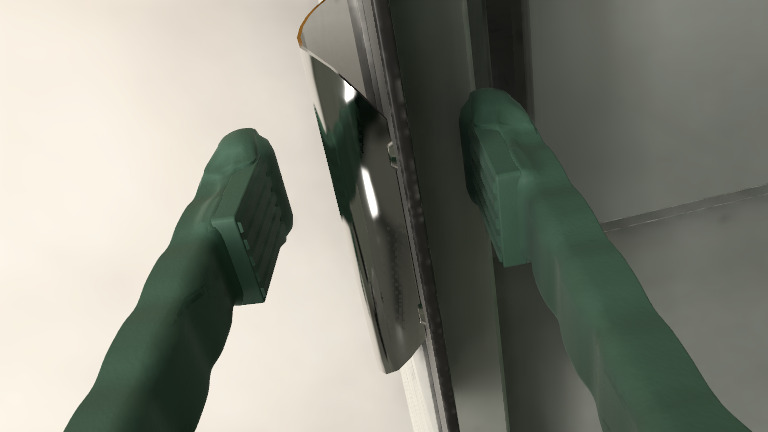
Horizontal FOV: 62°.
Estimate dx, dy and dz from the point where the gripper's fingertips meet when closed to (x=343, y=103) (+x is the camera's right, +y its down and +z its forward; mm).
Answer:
(-5, -9, -46)

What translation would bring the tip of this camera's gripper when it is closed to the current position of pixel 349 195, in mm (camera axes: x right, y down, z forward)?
(-5, 9, -33)

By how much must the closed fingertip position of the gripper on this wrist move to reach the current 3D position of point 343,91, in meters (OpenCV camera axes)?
(-0.005, -0.011, -0.047)

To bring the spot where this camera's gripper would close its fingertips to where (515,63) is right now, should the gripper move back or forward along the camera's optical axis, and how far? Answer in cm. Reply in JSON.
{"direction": "forward", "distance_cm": 4.7}

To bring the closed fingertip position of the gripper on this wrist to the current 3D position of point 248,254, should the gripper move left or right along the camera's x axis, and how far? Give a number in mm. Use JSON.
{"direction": "left", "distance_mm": 28}

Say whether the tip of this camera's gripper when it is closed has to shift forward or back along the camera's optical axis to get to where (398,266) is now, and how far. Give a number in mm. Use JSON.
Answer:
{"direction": "back", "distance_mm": 26}

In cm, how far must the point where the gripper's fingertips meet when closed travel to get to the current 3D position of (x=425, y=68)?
3.5

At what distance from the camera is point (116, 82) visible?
86.3 centimetres

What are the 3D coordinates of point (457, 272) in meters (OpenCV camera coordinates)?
(0.026, 0.020, 0.227)

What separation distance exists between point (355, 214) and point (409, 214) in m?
0.016

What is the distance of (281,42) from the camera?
34.22 inches

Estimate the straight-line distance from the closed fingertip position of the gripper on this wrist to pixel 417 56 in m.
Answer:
0.036

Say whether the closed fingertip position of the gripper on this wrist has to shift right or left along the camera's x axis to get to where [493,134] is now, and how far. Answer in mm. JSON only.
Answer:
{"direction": "right", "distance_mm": 29}

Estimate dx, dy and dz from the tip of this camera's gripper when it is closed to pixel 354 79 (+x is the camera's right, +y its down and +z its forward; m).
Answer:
(-0.004, -0.020, -0.018)

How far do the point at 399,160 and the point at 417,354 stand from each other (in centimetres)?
10.5

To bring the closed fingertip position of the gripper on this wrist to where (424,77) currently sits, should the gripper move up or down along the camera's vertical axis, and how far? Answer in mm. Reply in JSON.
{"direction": "up", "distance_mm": 27}

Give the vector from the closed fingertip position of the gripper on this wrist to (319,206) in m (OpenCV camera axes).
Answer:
(-0.098, -0.001, 0.831)

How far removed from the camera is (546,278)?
126mm

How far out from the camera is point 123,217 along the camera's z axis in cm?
96.5

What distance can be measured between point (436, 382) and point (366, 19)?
96mm
